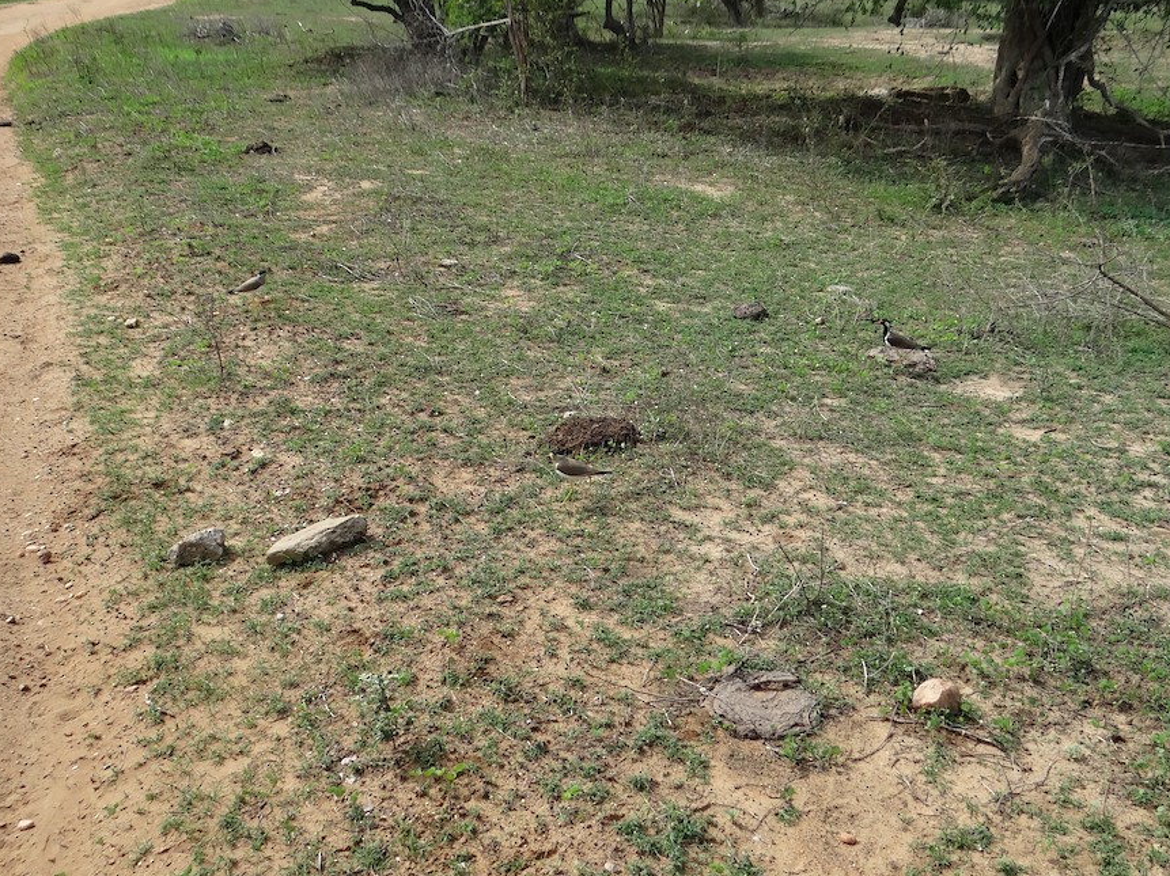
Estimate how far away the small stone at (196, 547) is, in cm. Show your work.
Opposite edges: (167, 555), (225, 544)
Actual size ≈ 23.5 cm
Apparent size = sqrt((225 - 167)^2 + (555 - 544)^2) = 59 px
Focal length ≈ 1080 px
Distance from the camera = focal length * actual size / apparent size = 1080 * 23.5 / 59 = 430.2 cm
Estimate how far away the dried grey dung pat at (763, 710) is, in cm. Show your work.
Opposite edges: (708, 708), (816, 698)
Actual size ≈ 35.6 cm
Apparent size = sqrt((816 - 708)^2 + (708 - 698)^2) = 108 px
Distance from the camera = focal length * actual size / apparent size = 1080 * 35.6 / 108 = 356.0 cm
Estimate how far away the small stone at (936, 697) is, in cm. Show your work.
Opposite edges: (910, 698), (962, 698)
Actual size ≈ 17.2 cm
Apparent size = 962 - 910 = 52 px
Distance from the camera = focal length * actual size / apparent size = 1080 * 17.2 / 52 = 357.2 cm
